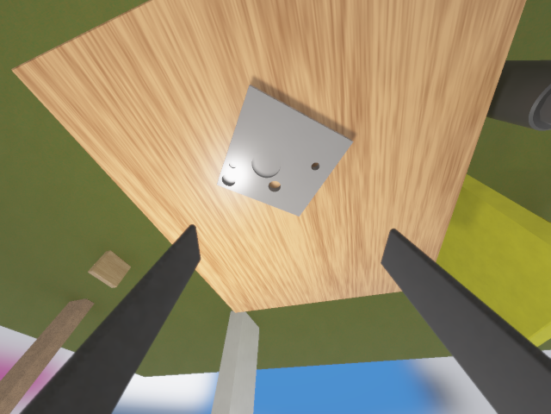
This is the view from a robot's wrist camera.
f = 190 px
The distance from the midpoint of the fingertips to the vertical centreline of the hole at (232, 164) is 113 millimeters.
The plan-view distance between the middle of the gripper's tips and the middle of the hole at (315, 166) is 94 millimeters.
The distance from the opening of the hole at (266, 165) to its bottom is 6 millimeters.
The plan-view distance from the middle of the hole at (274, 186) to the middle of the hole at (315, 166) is 87 millimeters.
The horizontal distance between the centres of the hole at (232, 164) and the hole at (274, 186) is 89 millimeters.
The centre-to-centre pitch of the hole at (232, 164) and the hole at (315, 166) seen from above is 152 millimeters.
